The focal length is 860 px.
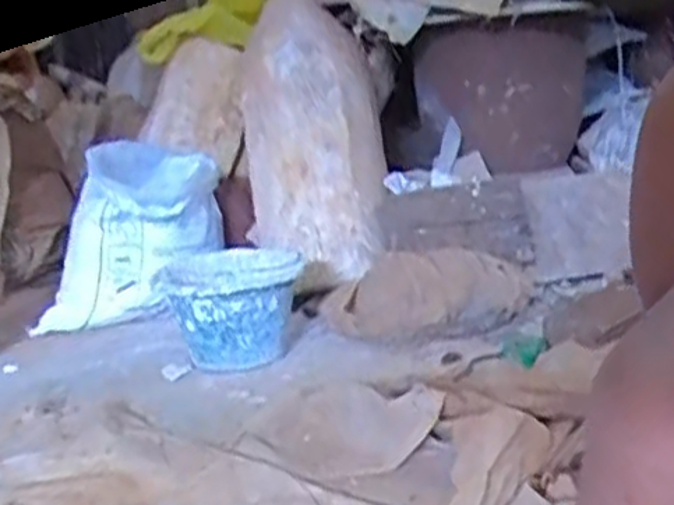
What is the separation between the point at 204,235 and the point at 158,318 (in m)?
0.192

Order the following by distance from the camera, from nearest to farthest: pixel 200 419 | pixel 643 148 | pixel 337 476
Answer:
pixel 643 148
pixel 337 476
pixel 200 419

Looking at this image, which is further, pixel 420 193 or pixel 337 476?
pixel 420 193

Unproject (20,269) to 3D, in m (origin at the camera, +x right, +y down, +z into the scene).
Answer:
(-0.776, 0.043, 2.112)

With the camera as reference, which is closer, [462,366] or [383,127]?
[462,366]

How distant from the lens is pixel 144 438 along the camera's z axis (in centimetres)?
116.3

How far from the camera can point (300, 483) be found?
1004mm

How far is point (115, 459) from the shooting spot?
109.3 cm

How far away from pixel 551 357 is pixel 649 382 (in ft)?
3.730

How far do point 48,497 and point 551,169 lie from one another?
1288 millimetres

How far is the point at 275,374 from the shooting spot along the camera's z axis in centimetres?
138.9

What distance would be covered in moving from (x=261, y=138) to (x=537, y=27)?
627 millimetres

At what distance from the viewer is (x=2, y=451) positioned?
3.741 ft

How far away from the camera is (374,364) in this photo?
1351 millimetres

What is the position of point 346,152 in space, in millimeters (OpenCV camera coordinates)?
(19, -197, 1696)

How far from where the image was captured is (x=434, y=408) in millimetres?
999

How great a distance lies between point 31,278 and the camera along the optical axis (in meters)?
2.128

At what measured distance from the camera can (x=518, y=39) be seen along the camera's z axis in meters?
1.794

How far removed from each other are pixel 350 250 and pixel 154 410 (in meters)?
0.542

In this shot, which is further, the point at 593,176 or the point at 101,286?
the point at 593,176

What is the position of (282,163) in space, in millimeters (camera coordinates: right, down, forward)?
(-107, -175, 1702)

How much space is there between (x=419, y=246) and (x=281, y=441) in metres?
0.631

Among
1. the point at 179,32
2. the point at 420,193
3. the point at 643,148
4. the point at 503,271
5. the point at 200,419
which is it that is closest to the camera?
the point at 643,148
